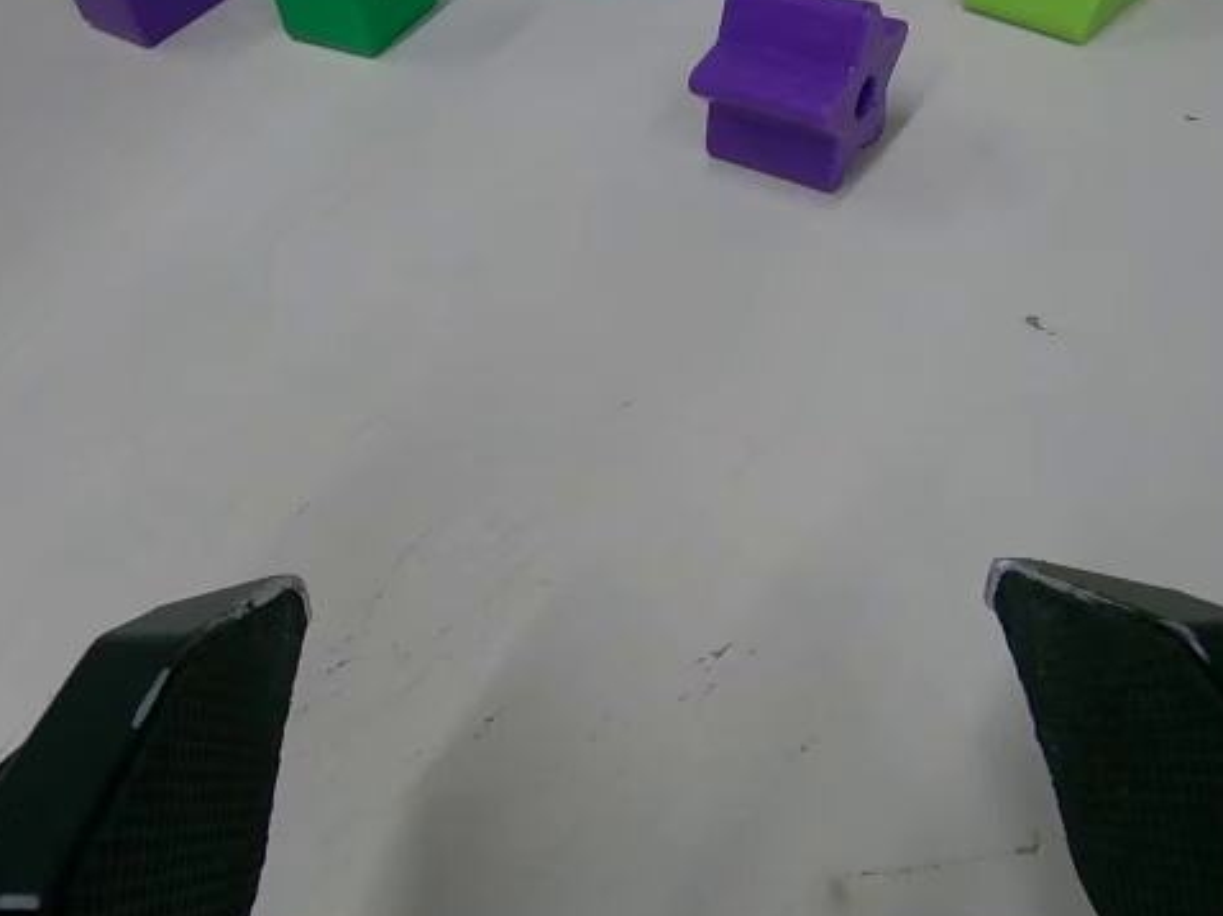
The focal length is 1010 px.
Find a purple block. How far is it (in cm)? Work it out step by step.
Location: (796, 70)
Edges: (706, 54), (882, 107)
Size in the image = sqrt((882 - 706)^2 + (107 - 54)^2) = 184 px
Physical size: about 3.4 cm
Depth = focal length * physical size / size in the image = 1010 * 3.4 / 184 = 18.7 cm
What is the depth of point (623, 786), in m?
0.125
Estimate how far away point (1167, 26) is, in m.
0.203
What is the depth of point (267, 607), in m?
0.092
